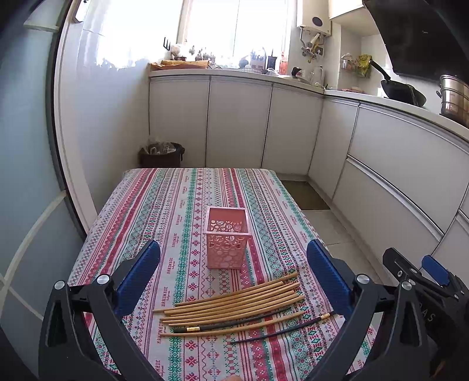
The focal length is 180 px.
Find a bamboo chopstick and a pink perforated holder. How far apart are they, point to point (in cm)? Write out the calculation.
Bamboo chopstick: pixel (293, 274), depth ≈ 32.4 cm
Pink perforated holder: pixel (220, 234), depth ≈ 28.3 cm
Offset in the image plane ≈ 17.2 cm
Depth offset = 32.4 − 28.3 = 4.1 cm
Total distance = √(offset in the image plane² + depth offset²) = √(17.2² + 4.1²) = 17.7 cm
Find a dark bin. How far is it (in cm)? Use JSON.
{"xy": [166, 160], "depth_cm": 94.7}
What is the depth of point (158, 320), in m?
0.222
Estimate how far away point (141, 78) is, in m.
0.787
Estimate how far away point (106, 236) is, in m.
0.350
